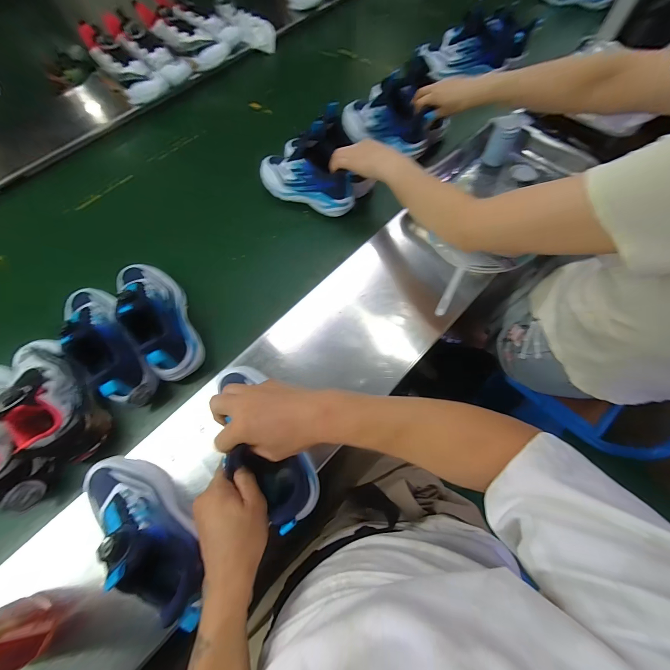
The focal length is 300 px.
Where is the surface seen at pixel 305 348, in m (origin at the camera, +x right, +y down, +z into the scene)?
(-0.054, 0.024, 0.553)

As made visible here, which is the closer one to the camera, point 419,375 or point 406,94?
point 406,94

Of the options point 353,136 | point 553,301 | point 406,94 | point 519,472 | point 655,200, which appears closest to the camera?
point 519,472

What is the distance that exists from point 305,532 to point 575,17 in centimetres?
179.2

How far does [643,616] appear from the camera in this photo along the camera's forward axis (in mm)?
153

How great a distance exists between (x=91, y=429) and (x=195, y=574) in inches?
11.85

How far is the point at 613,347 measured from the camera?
1.445 ft

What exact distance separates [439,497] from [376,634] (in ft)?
0.924

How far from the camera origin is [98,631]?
0.409 metres

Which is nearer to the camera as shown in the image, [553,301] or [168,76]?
[553,301]

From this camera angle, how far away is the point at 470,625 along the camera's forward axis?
0.645ft

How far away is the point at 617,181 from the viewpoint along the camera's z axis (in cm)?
30.7

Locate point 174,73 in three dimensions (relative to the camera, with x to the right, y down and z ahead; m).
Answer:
(-0.442, -0.722, 0.839)

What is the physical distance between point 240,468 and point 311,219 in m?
0.565

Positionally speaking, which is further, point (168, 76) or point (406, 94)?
point (168, 76)

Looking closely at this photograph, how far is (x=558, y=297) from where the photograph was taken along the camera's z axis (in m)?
0.581

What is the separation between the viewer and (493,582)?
22.4 centimetres

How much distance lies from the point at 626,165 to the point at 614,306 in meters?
0.221

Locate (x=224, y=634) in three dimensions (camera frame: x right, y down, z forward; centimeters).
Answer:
(-10.5, 28.6, 29.0)

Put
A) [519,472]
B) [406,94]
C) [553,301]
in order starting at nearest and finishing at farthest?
1. [519,472]
2. [553,301]
3. [406,94]

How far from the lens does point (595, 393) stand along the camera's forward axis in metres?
0.491

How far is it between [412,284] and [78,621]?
0.735m

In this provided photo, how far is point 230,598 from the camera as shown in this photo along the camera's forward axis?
0.302m
